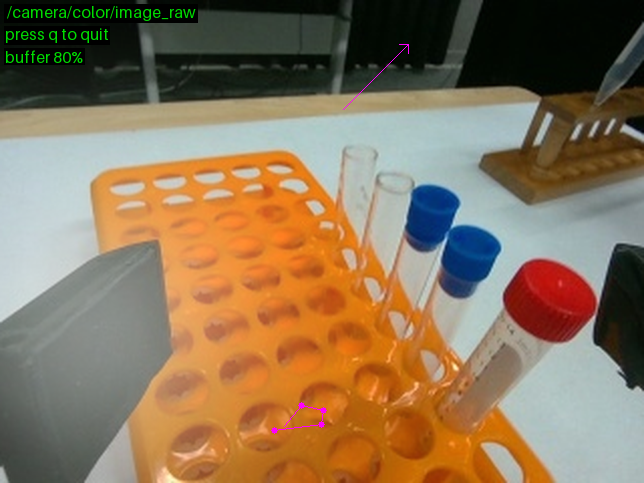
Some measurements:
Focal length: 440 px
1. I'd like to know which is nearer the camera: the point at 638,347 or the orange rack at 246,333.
point at 638,347
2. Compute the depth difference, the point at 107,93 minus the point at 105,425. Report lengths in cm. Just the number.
174.3
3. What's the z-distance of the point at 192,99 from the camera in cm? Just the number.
183.4
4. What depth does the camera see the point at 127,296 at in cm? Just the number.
7.4
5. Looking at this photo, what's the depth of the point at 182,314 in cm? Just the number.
18.0
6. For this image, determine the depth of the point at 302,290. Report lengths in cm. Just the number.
19.8
